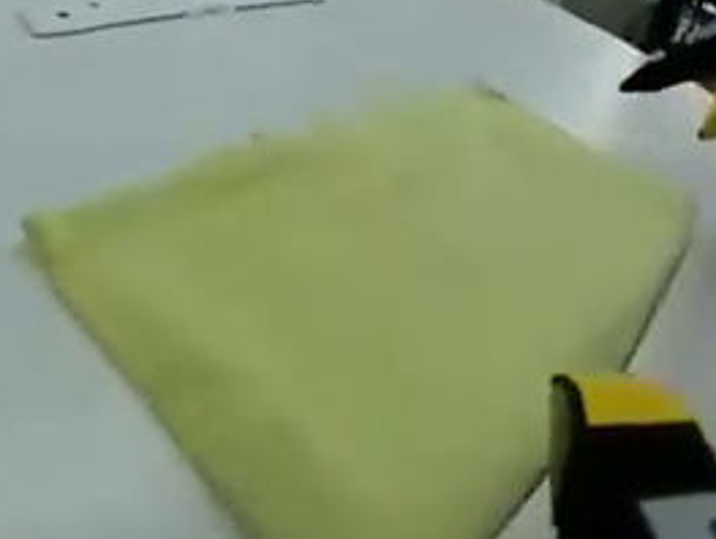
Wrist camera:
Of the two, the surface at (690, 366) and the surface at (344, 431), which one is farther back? surface at (690, 366)
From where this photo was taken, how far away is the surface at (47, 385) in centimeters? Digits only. 17.6
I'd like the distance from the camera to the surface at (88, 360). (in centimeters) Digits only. 18.9
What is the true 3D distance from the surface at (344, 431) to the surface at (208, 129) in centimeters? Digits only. 19.6
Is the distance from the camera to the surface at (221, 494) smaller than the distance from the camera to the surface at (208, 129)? Yes.
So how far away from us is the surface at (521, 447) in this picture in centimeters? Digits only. 21.5
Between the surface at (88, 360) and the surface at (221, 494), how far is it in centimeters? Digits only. 6.8
